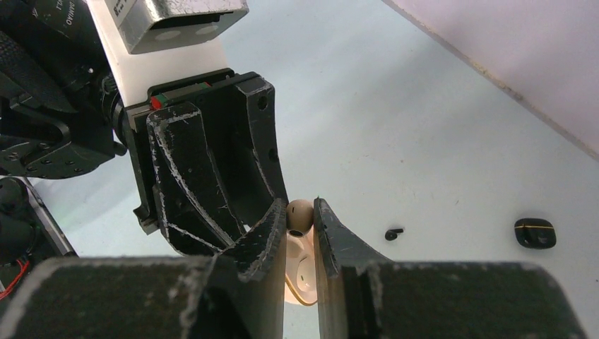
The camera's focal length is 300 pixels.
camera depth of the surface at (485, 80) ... 559 millimeters
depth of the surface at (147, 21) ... 101 millimeters
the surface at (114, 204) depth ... 451 millimeters
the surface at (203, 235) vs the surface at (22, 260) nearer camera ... the surface at (203, 235)
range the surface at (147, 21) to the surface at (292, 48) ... 503 millimeters
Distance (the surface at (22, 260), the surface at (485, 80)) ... 785 millimeters
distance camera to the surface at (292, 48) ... 570 millimeters
